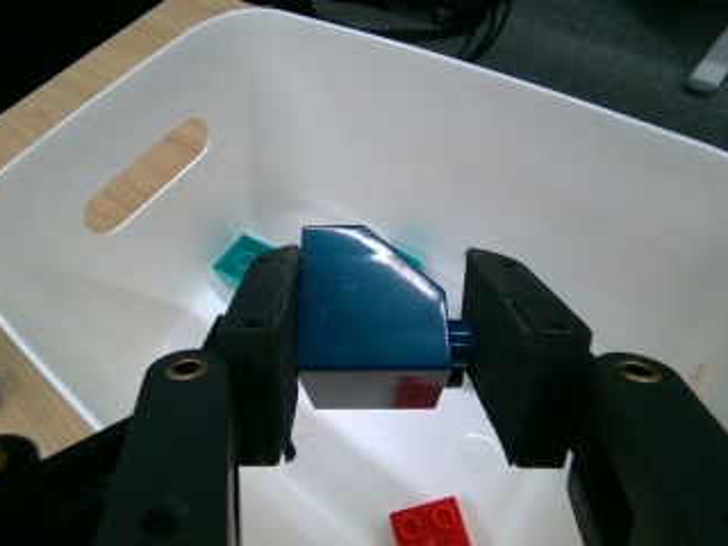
the dark blue block near (367, 315) camera distance: 9.6 centimeters
the point at (3, 419) camera distance: 29.7 centimeters
the red brick near (435, 524) camera distance: 22.1 centimeters
the point at (217, 85) camera distance: 25.9 centimeters
the point at (638, 376) camera distance: 7.1 centimeters
